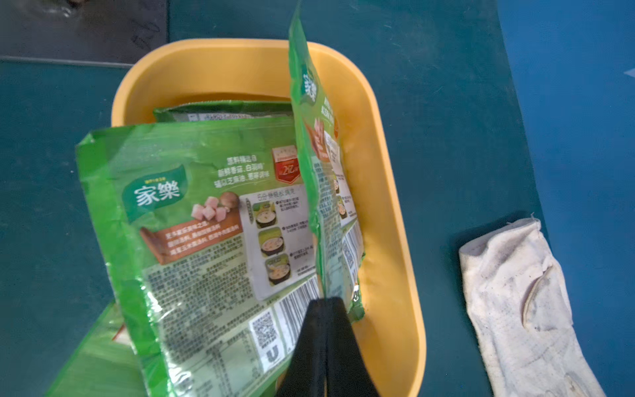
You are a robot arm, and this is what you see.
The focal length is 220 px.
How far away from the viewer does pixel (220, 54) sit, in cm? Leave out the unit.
14.6
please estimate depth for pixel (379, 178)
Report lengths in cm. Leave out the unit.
17.2
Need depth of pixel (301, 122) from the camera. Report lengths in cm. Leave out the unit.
10.4
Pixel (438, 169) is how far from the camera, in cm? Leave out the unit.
25.4
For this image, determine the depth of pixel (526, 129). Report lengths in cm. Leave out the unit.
30.4
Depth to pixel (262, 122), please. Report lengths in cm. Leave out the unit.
14.9
